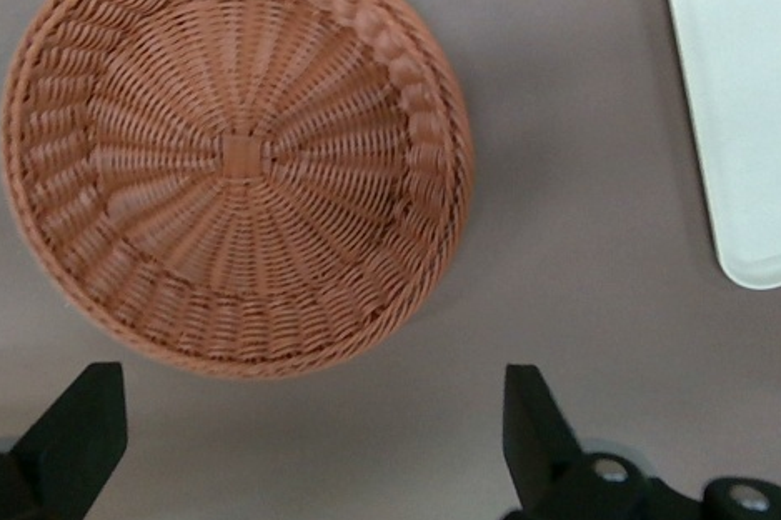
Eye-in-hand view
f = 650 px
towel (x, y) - No towel visible
pixel of the empty round reddish-brown wicker basket - <238, 150>
